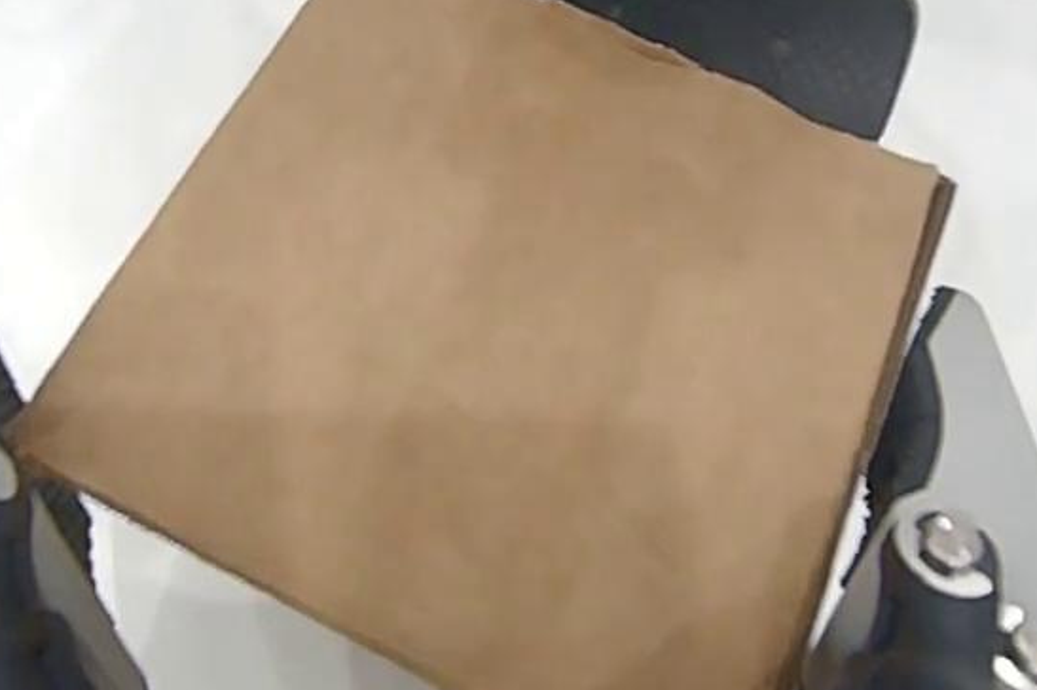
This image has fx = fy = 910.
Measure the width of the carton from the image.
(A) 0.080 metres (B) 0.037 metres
A

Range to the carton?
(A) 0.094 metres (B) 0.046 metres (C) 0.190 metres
A

